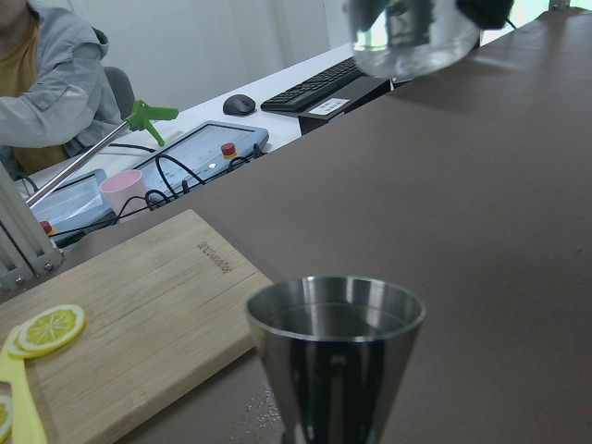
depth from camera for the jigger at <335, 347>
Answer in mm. 143 mm
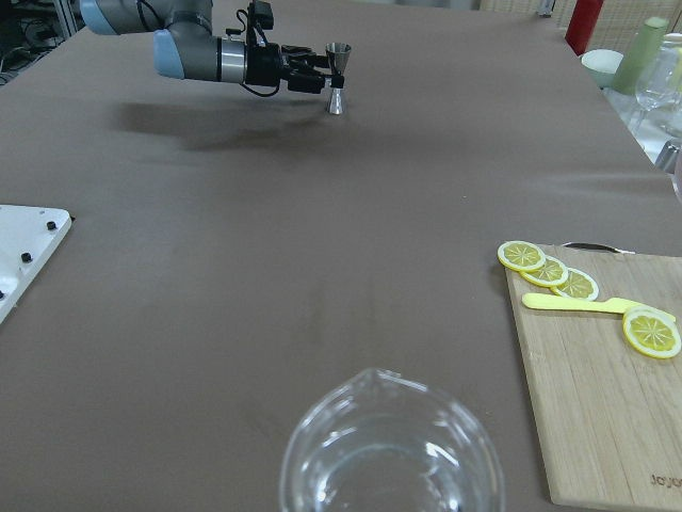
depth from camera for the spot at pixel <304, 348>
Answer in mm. 532 mm
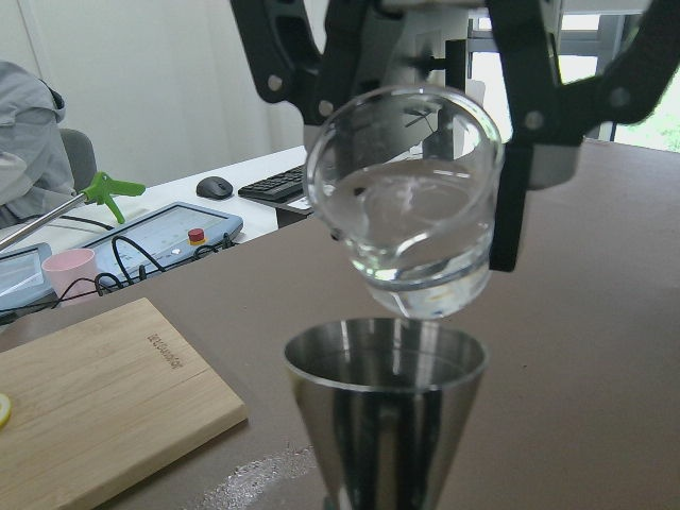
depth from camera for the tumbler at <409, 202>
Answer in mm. 144 mm
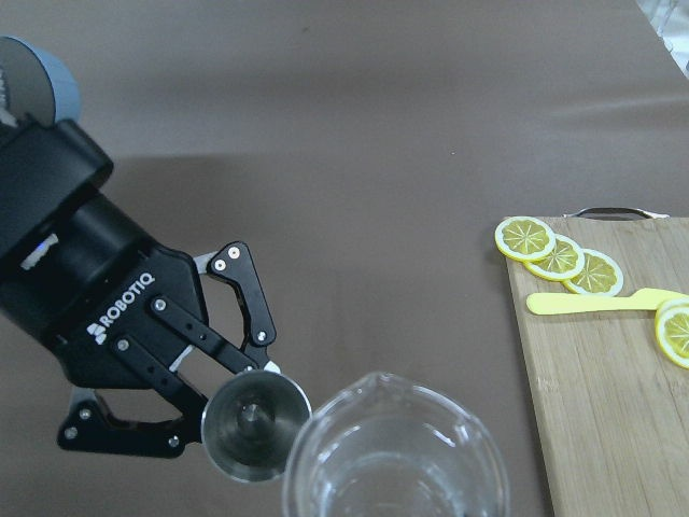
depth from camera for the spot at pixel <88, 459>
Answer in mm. 407 mm
